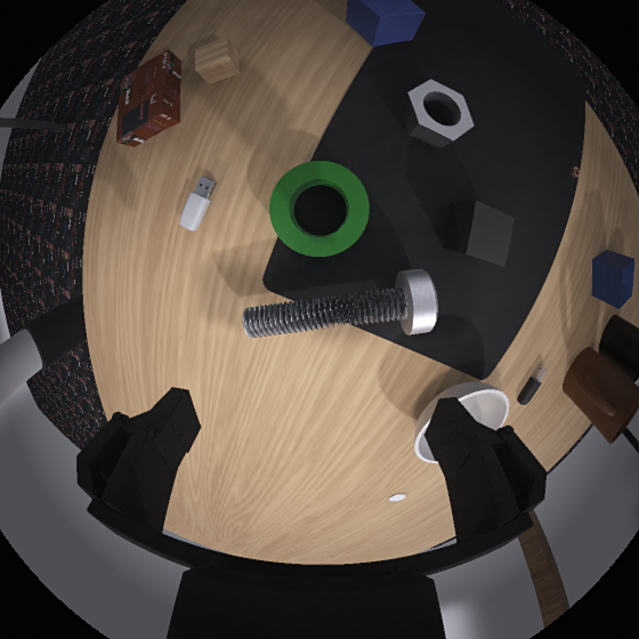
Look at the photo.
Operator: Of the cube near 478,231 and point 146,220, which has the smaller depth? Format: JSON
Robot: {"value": "cube near 478,231"}
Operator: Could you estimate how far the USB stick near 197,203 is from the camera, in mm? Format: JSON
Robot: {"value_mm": 124}
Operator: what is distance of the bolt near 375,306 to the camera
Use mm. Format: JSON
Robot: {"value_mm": 129}
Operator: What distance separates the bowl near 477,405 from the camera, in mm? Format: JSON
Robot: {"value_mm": 182}
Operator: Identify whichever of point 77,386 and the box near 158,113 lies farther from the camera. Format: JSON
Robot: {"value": "point 77,386"}
